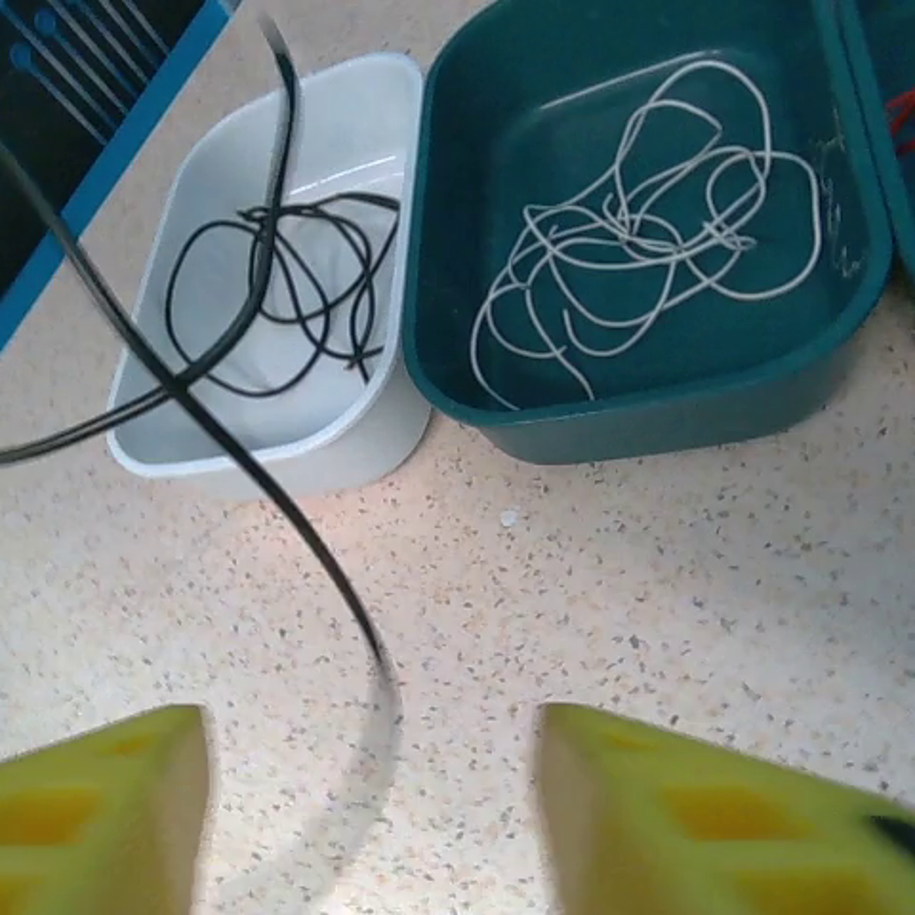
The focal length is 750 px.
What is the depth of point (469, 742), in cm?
28.3
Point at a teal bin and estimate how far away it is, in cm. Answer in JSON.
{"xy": [534, 90], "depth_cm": 39.6}
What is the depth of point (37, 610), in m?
0.433
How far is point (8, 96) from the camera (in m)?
0.604
